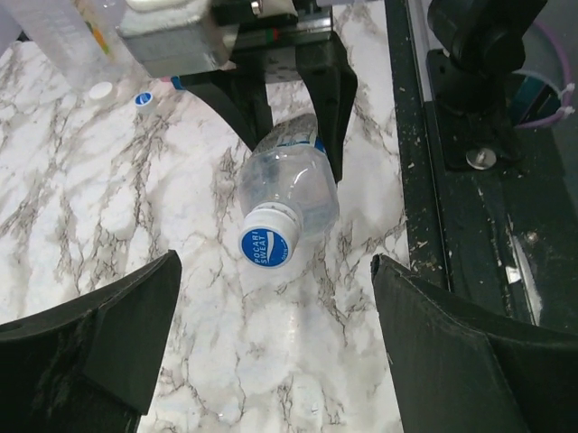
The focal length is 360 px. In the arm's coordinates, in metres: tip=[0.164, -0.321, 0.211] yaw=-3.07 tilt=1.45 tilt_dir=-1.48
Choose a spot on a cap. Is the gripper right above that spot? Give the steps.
Cap: at (268, 244)
Where the gripper would land: (324, 360)
Gap right in the image ≈ -0.008 m
Gap up in the image ≈ 0.024 m
Image right, in the arm's axes = (cos(yaw), sin(yaw)) = (cos(-3.07), sin(-3.07)) = (-0.997, -0.072)
Image up, in the arm's axes = (-sin(yaw), cos(yaw)) = (0.072, -0.997)
Move = gap right × image right + gap up × image up = -0.008 × (-0.997, -0.072) + 0.024 × (0.072, -0.997) = (0.010, -0.023) m
New position = tip + move = (0.164, -0.321) + (0.010, -0.023) = (0.174, -0.344) m
Distance to move = √(0.010² + (-0.023)²) = 0.025 m
Lined up (within 0.02 m)? 0.025 ≥ 0.02, so no
